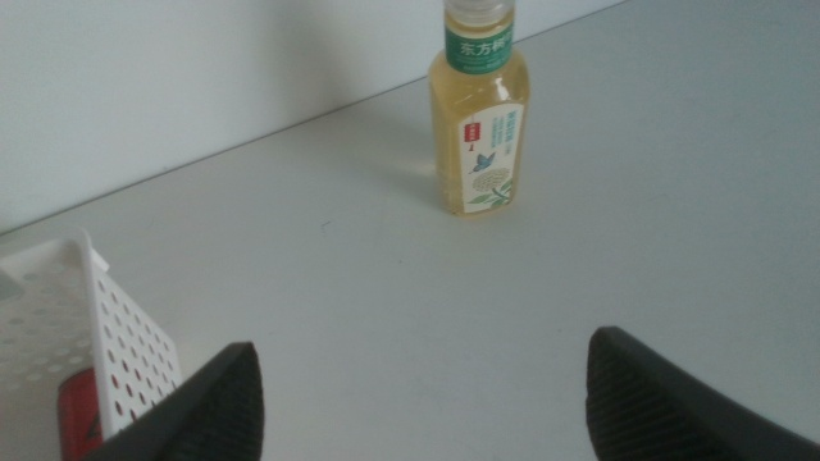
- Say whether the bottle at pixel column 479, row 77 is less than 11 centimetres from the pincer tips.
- No.
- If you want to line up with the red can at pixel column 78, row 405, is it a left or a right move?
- Left.
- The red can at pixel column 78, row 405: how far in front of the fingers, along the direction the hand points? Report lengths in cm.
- 21.4 centimetres.
